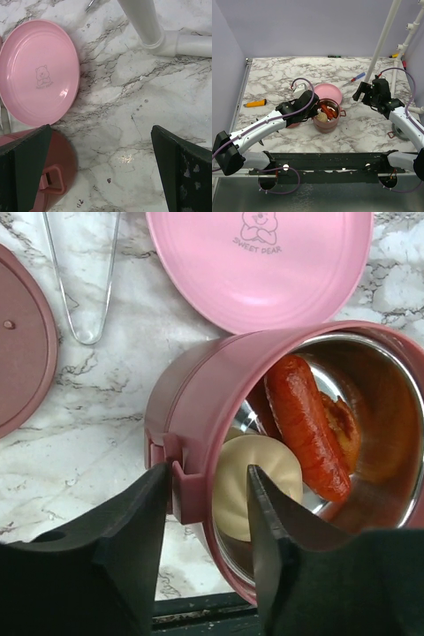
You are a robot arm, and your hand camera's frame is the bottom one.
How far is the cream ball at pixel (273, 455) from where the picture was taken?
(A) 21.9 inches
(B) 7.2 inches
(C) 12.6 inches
B
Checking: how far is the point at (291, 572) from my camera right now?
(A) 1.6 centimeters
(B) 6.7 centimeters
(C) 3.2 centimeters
B
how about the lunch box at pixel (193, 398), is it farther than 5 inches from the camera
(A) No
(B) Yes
B
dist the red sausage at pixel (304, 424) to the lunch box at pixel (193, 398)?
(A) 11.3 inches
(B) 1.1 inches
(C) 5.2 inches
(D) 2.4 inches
D
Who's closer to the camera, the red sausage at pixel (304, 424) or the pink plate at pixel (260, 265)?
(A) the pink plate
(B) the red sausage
B
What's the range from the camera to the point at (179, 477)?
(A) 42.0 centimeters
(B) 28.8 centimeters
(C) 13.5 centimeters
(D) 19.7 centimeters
C
